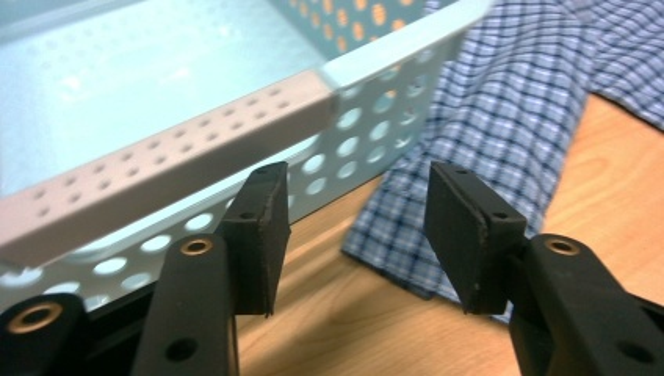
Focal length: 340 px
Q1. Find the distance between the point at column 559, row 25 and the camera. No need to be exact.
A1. ~21cm.

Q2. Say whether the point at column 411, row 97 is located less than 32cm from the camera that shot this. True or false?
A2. True.

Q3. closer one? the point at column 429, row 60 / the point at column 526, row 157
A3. The point at column 429, row 60.

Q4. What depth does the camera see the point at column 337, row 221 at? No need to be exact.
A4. ~16cm.

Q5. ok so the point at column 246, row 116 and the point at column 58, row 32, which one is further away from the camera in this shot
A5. The point at column 58, row 32.

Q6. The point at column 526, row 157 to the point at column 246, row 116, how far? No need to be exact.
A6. ~14cm.

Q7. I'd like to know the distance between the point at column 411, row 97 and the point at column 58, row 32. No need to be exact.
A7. ~26cm.

